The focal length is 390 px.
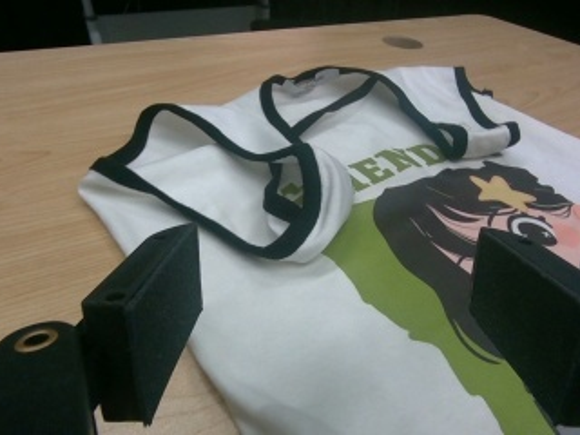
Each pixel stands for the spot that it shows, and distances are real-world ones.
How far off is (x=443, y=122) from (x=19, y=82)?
33.1 centimetres

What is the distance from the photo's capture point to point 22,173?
224mm

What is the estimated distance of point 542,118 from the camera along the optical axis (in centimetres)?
32.9

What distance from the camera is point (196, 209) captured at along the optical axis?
0.662 feet

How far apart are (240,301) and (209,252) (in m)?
0.032

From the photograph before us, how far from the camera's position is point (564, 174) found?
25.5cm

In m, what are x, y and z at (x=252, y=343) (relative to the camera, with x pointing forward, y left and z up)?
(0.146, 0.014, -0.047)

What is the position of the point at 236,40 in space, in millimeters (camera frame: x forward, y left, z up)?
(433, 59, 194)

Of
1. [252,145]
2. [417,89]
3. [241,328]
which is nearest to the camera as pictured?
[241,328]

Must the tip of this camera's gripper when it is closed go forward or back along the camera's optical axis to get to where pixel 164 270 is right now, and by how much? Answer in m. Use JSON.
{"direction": "back", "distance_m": 0.036}

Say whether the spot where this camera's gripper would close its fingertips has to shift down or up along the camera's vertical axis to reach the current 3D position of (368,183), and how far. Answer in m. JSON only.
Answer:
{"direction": "up", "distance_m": 0.027}

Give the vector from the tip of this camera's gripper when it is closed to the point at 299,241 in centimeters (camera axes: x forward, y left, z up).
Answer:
(5.6, 0.7, -0.3)

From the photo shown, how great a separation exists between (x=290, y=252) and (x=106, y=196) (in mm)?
102

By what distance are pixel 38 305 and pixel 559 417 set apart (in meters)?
0.174

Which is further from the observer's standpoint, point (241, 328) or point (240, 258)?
point (240, 258)

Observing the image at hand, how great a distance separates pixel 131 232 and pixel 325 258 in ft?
0.298

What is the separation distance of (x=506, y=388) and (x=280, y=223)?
116mm

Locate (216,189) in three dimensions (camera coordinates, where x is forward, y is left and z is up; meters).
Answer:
(0.215, 0.040, 0.015)

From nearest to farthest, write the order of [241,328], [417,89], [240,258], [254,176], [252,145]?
1. [241,328]
2. [240,258]
3. [254,176]
4. [252,145]
5. [417,89]

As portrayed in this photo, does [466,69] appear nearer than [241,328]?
No

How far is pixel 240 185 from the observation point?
0.220 meters

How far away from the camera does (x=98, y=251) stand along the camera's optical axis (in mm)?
183

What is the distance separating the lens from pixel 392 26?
20.61 inches

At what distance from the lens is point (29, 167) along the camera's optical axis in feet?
0.748

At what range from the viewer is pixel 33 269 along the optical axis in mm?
172

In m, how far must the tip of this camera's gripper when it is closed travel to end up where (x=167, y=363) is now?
0.054

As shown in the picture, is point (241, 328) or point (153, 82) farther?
point (153, 82)
